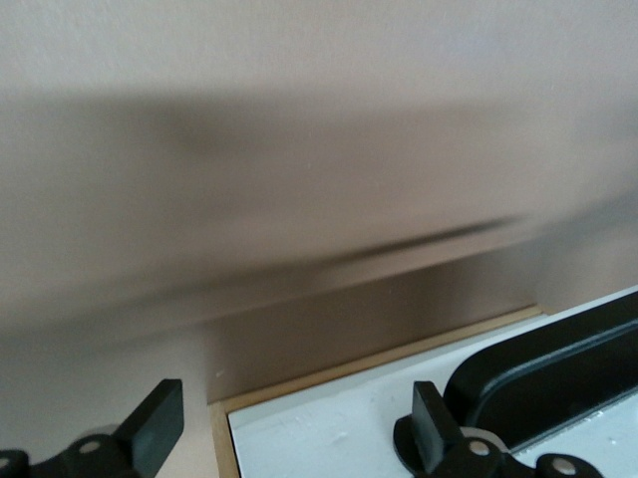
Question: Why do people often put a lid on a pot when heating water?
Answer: The lid keeps heat and steam in, so the water boils sooner.

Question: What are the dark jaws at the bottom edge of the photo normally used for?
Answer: They are normally used for gripping and picking things up.

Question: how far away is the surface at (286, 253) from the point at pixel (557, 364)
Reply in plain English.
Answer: Approximately 6.5 inches.

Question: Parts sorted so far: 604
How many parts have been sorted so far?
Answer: 604 parts

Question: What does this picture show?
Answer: A close, slightly blurry view of a plain beige-grey surface, with dark gripper fingers at the bottom and a rounded black object lying on a white, wood-edged surface.

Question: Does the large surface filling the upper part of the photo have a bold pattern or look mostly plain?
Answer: It looks mostly plain, with soft, blurry shadows across it.

